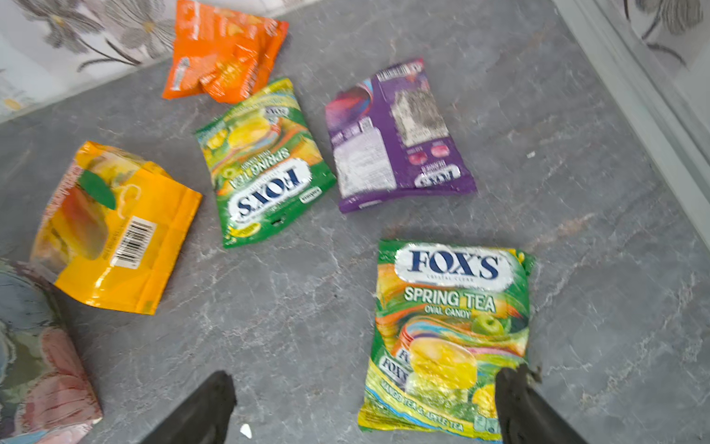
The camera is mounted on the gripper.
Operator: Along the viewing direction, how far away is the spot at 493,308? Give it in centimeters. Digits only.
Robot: 25
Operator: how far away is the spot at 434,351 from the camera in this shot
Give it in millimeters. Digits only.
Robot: 254
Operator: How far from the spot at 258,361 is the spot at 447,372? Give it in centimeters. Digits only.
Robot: 18
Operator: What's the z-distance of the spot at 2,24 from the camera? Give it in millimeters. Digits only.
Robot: 418
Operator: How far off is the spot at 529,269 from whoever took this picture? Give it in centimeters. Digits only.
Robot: 27
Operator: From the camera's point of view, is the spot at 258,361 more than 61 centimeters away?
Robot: no
